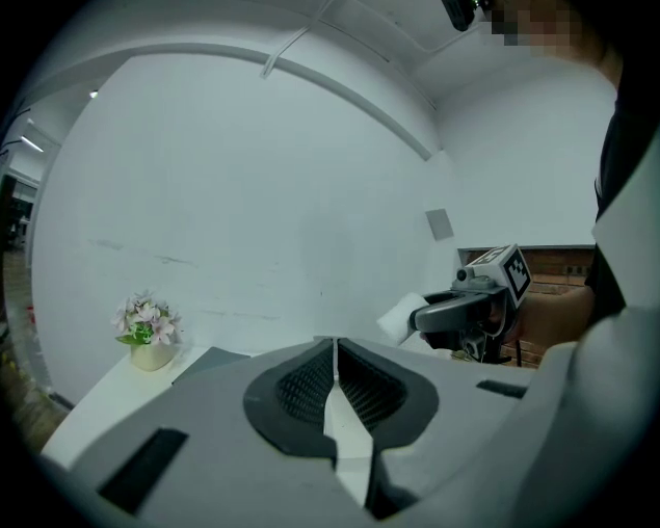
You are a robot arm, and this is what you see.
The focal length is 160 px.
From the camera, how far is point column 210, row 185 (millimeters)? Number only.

441

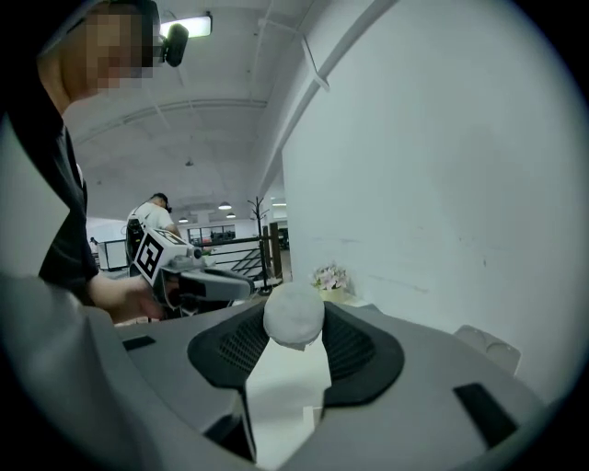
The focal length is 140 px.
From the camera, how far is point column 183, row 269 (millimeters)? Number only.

174

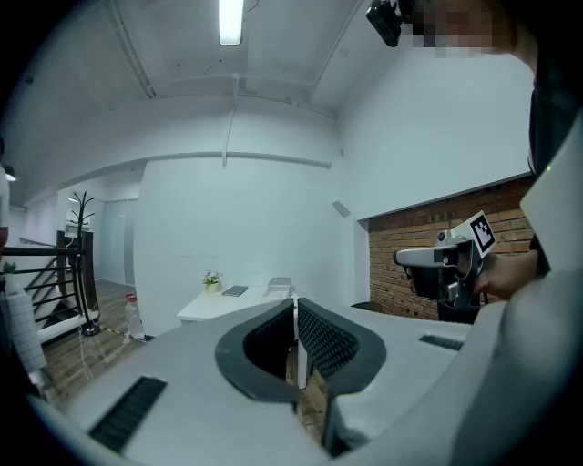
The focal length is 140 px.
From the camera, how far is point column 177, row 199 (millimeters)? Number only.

1171

